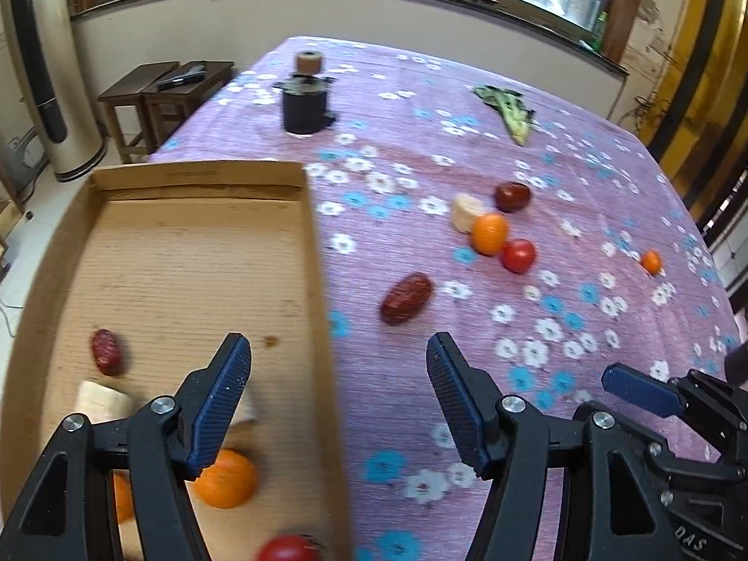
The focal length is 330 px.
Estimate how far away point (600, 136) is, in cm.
50.7
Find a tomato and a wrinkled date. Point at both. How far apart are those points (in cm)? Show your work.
Tomato: at (517, 257), depth ≈ 25.4 cm
Wrinkled date: at (406, 298), depth ≈ 22.1 cm
Gap across the image ≈ 11.0 cm
Depth gap = 25.4 - 22.1 = 3.3 cm
Distance = √(gap across the image² + depth gap²) = √(11.0² + 3.3²) = 11.5 cm
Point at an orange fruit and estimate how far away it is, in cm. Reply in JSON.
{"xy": [226, 484], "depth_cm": 12.8}
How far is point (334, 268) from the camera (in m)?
0.257
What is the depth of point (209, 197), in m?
0.284
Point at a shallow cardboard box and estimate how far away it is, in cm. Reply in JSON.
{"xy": [172, 257], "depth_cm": 23.6}
